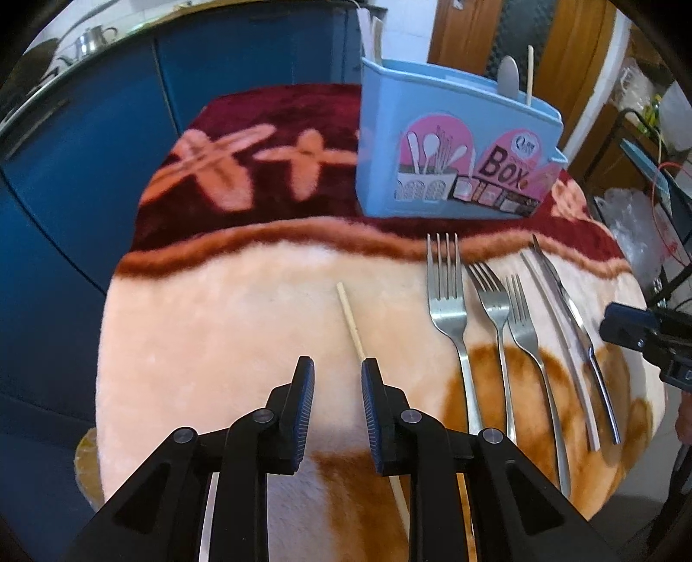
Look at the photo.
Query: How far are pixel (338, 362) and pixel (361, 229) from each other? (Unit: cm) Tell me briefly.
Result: Pixel (338, 362) and pixel (361, 229) sit about 9.3 centimeters from each other.
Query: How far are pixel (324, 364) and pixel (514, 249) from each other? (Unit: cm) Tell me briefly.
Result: Pixel (324, 364) and pixel (514, 249) sit about 17.4 centimeters from each other.
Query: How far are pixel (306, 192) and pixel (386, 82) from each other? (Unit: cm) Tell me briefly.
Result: Pixel (306, 192) and pixel (386, 82) sit about 11.2 centimeters from each other.
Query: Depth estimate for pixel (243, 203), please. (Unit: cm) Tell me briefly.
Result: The estimated depth of pixel (243, 203) from the camera is 19.6 centimeters.
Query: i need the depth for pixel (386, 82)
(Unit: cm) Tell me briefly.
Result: From the viewpoint of this photo, pixel (386, 82) is 10.8 centimeters away.
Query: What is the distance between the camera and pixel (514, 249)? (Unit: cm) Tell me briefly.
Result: The camera is separated from pixel (514, 249) by 18.4 centimeters.
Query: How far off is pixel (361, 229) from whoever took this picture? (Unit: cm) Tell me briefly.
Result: Looking through the camera, pixel (361, 229) is about 18.2 centimeters away.
